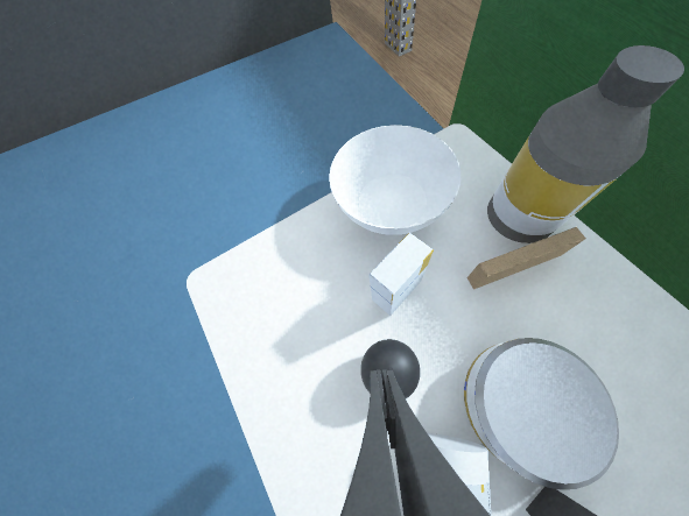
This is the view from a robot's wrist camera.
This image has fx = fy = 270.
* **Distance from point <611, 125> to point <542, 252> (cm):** 9.1
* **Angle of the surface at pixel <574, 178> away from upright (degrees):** 0
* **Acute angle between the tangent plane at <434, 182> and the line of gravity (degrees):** 37
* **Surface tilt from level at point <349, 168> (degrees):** 62
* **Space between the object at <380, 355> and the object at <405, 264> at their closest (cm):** 2.2
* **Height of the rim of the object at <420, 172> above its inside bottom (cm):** 4.1
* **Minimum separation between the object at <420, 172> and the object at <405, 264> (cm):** 1.3
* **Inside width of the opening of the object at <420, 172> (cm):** 11.1
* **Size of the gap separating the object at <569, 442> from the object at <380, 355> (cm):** 3.5
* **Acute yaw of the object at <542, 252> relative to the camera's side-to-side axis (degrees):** 19
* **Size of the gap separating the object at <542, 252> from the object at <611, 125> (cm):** 0.7
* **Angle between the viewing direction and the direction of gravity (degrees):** 25
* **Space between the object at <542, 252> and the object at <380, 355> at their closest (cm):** 7.9
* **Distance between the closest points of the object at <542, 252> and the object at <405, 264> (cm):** 4.1
